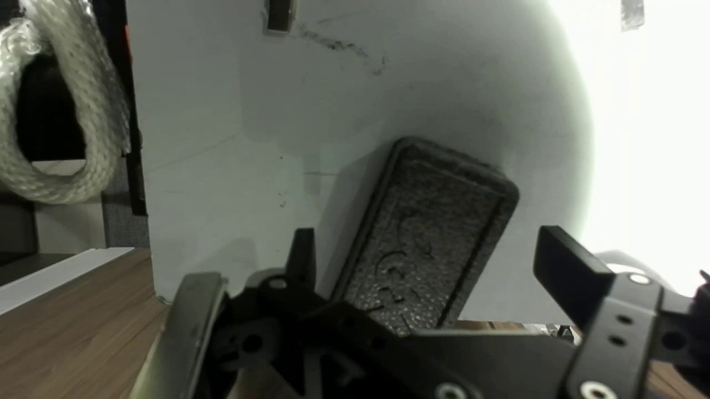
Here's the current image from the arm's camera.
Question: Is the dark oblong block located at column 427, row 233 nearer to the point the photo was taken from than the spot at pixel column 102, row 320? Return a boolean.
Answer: True

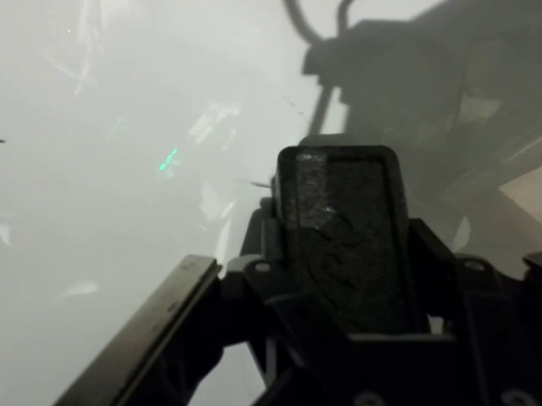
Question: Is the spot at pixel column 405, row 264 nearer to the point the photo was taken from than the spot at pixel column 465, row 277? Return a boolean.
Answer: False

